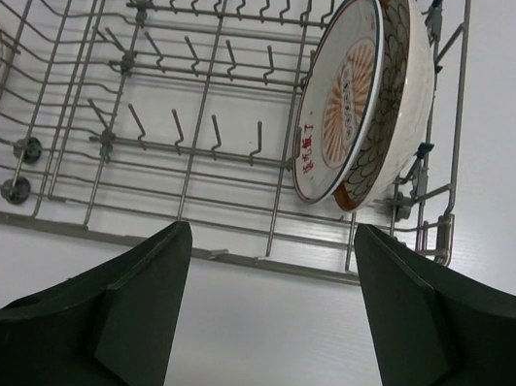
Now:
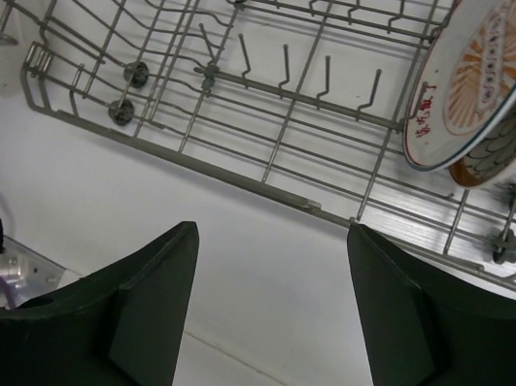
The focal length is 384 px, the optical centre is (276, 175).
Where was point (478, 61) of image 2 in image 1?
[339, 105]
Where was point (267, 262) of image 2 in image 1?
[192, 312]
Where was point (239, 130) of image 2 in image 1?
[144, 190]
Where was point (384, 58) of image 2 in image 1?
[267, 105]
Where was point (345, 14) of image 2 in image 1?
[225, 71]
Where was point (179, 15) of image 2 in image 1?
[66, 87]
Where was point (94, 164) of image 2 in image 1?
out of view
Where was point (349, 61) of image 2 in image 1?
[237, 111]
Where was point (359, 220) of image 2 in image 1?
[268, 255]
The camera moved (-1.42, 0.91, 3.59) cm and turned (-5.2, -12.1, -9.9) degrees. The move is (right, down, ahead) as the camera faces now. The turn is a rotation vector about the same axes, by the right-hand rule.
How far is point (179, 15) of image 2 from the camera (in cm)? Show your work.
In image 1: (66, 87)
Lens distortion: small
With the camera's turn undone = (66, 87) rotated by (5.2, 12.1, 9.9) degrees = (177, 32)
Shift in y = 32 - 15 = 17 px
Pixels from centre = 32 - 175 = -143 px
Depth = (focal length · move down - pixels from centre · move ahead) / shift = (384 · 0.91 - (-143) · 3.59) / 17 = (349.44 - (-513.37)) / 17 = 862.81 / 17 = 50.8 cm
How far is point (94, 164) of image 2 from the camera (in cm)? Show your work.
In image 1: out of view, so can't triangulate
Depth ≈ 51.3 cm
